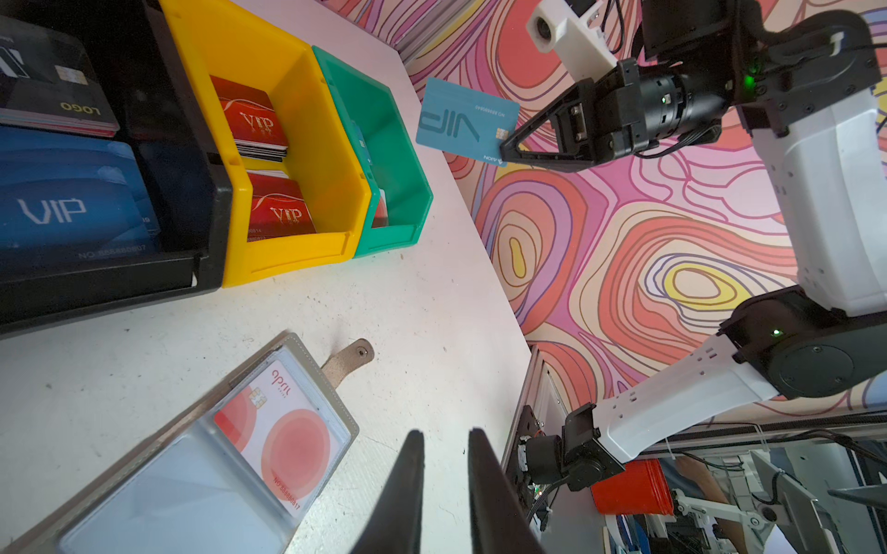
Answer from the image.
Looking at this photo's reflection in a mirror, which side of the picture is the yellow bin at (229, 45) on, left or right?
right
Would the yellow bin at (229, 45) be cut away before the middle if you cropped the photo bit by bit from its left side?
yes
